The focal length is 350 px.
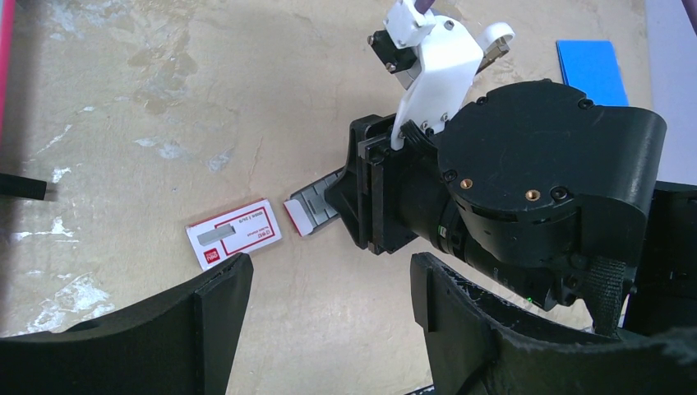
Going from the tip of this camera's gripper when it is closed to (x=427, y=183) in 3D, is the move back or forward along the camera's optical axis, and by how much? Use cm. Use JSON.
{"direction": "forward", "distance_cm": 6.6}

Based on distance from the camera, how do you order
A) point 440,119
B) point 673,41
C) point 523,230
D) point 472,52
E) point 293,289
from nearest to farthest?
point 523,230
point 472,52
point 440,119
point 293,289
point 673,41

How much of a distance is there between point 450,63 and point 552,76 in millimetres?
421

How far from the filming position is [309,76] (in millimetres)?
340

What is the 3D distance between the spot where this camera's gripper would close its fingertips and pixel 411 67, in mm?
117

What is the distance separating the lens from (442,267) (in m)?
0.12

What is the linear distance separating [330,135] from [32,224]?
9.42 inches

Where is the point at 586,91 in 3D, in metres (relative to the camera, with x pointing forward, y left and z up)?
(0.547, -0.364, 0.170)

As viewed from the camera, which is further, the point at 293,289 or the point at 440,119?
the point at 293,289

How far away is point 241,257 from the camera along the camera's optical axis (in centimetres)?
13.4

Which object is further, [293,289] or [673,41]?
[673,41]

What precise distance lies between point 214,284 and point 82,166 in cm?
22.1

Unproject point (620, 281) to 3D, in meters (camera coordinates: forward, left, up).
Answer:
(0.130, -0.100, -0.030)

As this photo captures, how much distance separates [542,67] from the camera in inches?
20.12

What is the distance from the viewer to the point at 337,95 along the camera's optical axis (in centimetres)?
35.3

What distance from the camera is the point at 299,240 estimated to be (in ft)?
1.08

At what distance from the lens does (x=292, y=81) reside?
13.06 inches

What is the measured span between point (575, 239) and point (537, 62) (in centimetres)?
47.0

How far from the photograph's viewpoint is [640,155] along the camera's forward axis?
0.336 feet

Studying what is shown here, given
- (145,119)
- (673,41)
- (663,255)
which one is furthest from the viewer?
(673,41)

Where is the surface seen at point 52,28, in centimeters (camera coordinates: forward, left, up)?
(25.0, 21.5, 12.3)

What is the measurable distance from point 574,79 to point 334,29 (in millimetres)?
402

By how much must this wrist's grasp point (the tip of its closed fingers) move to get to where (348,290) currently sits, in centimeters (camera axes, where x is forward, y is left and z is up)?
(20.1, -0.2, -6.4)

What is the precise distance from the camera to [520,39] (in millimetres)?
491

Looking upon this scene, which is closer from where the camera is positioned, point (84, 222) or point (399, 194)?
point (399, 194)

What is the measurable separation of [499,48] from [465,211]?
0.25 m

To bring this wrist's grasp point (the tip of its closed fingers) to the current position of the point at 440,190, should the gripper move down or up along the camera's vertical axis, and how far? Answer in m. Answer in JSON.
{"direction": "up", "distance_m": 0.031}
